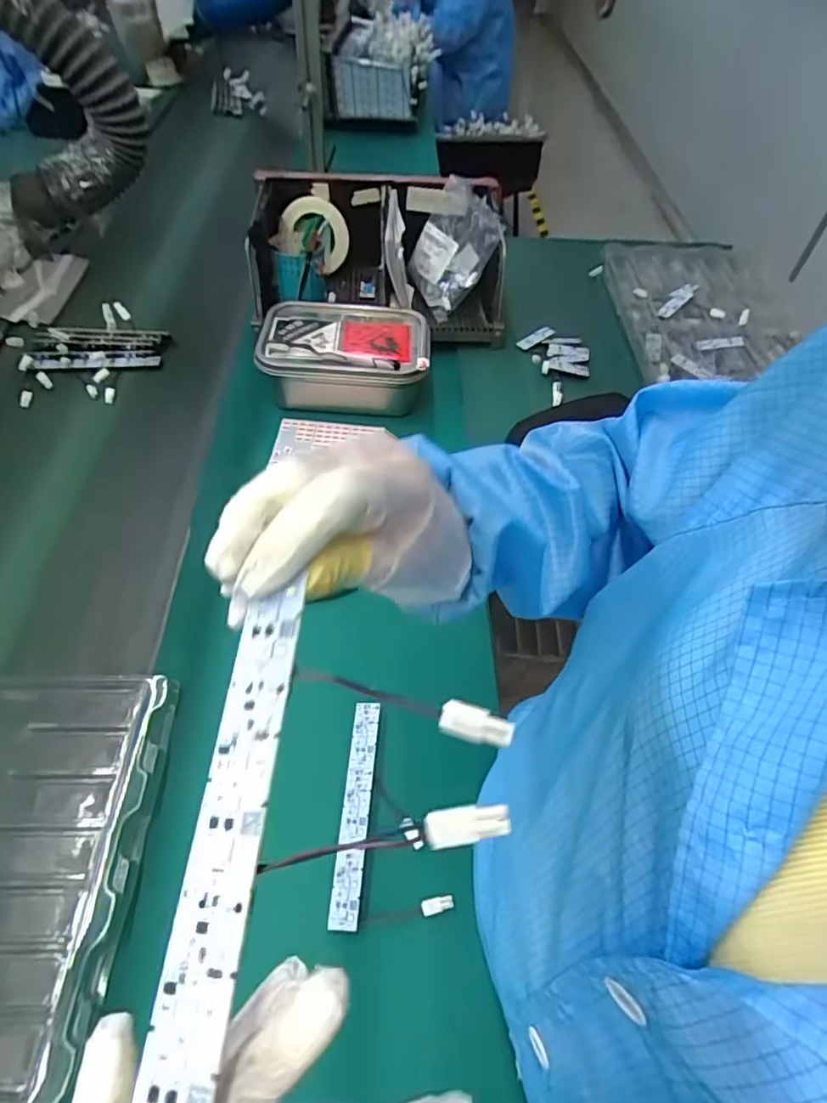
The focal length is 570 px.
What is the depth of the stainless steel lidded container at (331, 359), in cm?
86.0
